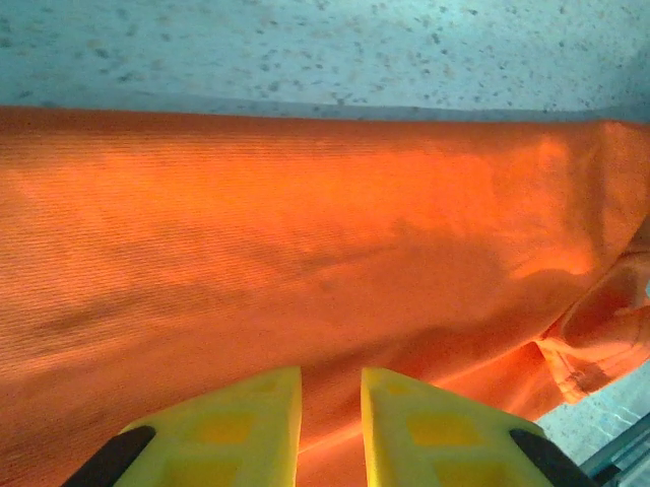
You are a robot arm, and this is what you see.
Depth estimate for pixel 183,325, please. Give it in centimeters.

14 centimeters

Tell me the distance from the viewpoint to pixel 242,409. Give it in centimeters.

7 centimeters

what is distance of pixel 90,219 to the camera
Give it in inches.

5 inches

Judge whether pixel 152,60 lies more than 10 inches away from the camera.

no

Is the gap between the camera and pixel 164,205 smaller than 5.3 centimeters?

no

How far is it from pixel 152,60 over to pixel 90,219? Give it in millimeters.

52 millimeters

